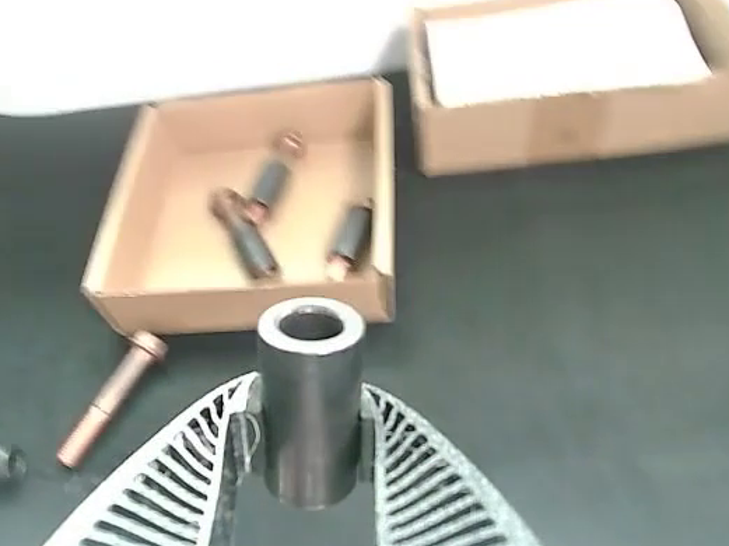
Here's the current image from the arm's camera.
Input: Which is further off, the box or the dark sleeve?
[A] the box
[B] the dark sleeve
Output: [A]
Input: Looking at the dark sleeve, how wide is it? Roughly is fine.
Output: 2 cm.
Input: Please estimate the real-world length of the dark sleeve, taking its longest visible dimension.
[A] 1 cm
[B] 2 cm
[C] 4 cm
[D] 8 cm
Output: [C]
